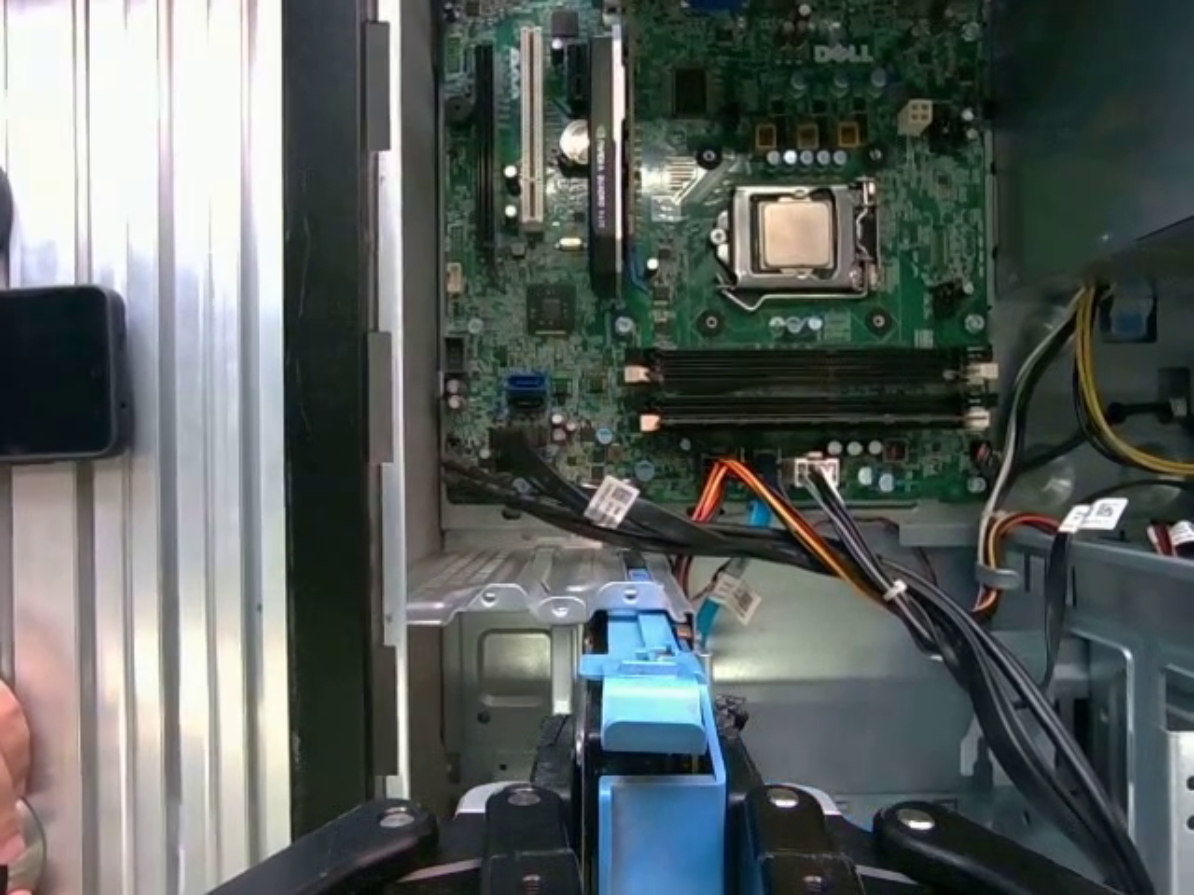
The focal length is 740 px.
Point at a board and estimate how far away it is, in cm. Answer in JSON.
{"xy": [732, 82], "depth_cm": 32.9}
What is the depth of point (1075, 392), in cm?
31.0
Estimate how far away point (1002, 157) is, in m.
0.332
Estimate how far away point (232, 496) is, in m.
0.345
